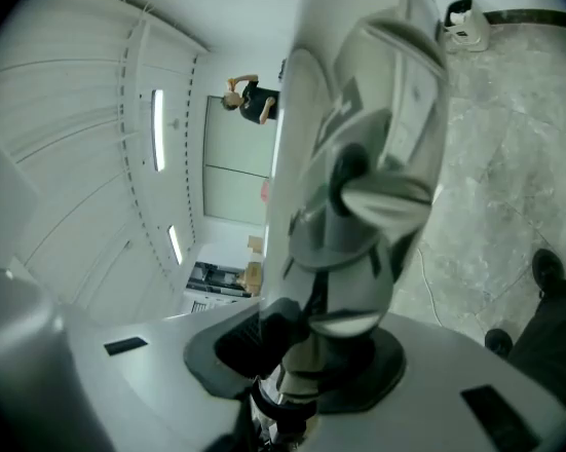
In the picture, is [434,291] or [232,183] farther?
[232,183]

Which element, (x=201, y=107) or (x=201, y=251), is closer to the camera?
(x=201, y=107)

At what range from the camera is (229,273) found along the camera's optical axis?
705.4cm

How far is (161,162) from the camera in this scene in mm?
1957

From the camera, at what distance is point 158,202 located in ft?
8.78

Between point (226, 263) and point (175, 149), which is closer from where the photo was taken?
point (175, 149)

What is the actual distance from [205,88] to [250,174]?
2.31m

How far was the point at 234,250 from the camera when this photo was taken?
5701mm

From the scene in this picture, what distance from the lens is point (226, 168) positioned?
391.7 cm

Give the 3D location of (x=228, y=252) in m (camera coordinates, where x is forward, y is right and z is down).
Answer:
(5.772, -2.076, 0.997)

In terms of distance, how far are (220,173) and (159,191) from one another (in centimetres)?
171.1

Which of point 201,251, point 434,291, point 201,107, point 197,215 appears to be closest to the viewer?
point 434,291

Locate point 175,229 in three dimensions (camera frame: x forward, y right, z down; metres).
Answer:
(3.589, -2.758, 0.101)

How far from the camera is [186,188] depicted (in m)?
3.83

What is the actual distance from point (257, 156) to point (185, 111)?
1.97 m

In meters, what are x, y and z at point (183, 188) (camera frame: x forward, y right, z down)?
(3.643, -2.593, -0.954)

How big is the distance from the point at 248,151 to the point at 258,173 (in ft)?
2.07

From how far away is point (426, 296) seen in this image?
552 mm

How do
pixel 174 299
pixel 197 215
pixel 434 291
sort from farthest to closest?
pixel 197 215, pixel 174 299, pixel 434 291

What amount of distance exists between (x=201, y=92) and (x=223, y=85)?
502 millimetres

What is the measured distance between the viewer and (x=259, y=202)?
4629 millimetres

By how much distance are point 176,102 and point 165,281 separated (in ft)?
12.99

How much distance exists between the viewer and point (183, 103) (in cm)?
240.1
